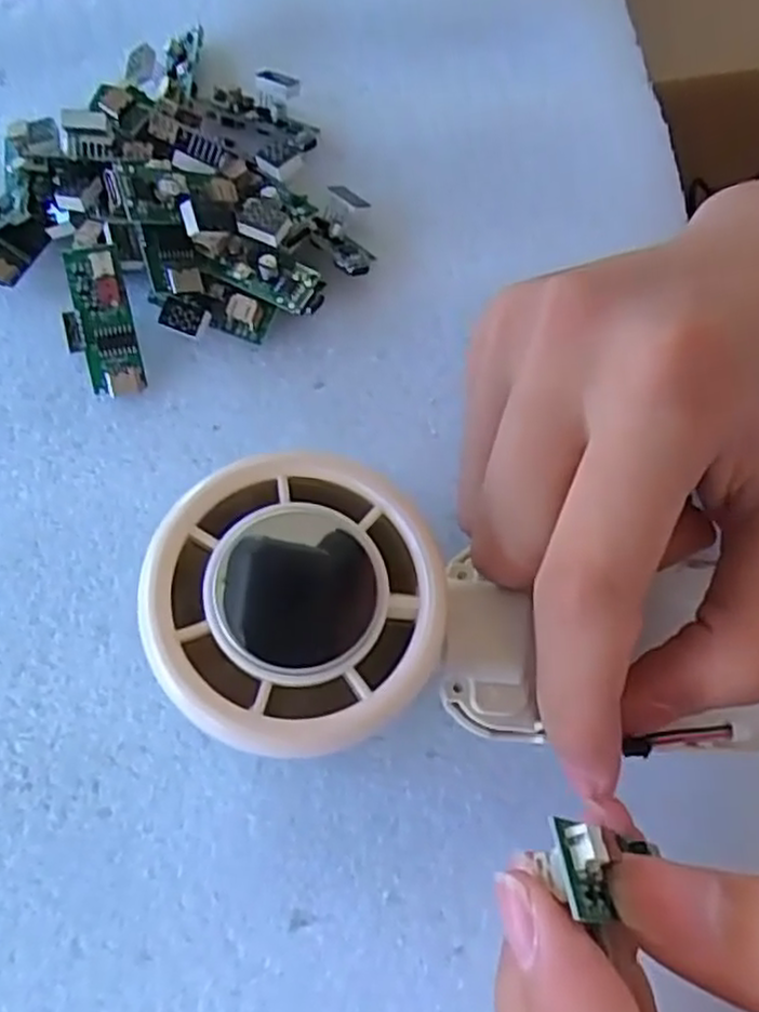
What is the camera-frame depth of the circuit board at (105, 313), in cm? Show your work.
Edges: (82, 248), (116, 397)
Real size parallel to the image plane: about 4.1 cm
Size in pixels = sqrt((116 - 82)^2 + (397 - 248)^2) = 153 px
Focal length: about 790 px
Distance from the camera = focal length * real size / size in pixels = 790 * 4.1 / 153 = 21.2 cm
